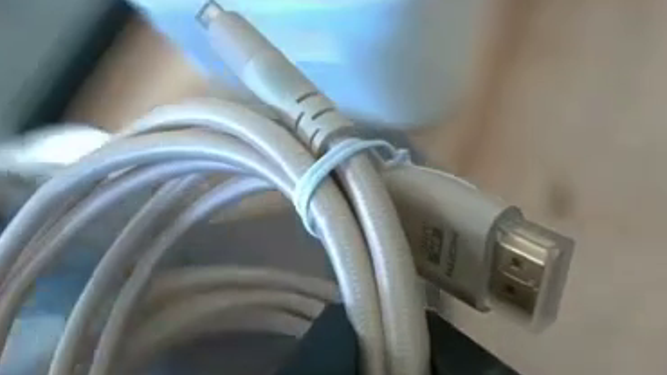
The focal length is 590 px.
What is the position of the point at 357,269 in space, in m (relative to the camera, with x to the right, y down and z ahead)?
(0.004, 0.013, 0.090)

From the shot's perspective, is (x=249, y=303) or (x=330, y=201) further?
(x=249, y=303)

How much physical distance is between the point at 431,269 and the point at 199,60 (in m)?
0.196

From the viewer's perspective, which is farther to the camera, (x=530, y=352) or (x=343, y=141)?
(x=530, y=352)

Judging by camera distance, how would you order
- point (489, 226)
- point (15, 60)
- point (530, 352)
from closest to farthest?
point (489, 226), point (530, 352), point (15, 60)

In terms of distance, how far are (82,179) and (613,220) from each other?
18.4 cm

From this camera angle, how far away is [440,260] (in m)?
0.100

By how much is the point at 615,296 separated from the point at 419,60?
114 mm

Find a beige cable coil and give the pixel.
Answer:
(343, 246)

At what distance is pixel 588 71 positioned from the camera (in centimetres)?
25.9

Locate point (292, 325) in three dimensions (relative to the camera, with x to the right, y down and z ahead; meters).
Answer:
(-0.011, 0.039, 0.161)

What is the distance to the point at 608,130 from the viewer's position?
0.788 ft

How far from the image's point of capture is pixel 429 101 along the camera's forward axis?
256mm

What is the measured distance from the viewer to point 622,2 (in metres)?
0.274

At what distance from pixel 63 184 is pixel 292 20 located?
4.50 inches

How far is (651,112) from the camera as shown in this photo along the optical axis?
0.239 metres

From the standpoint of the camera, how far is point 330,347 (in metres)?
0.087

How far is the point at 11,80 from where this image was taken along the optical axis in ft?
6.527
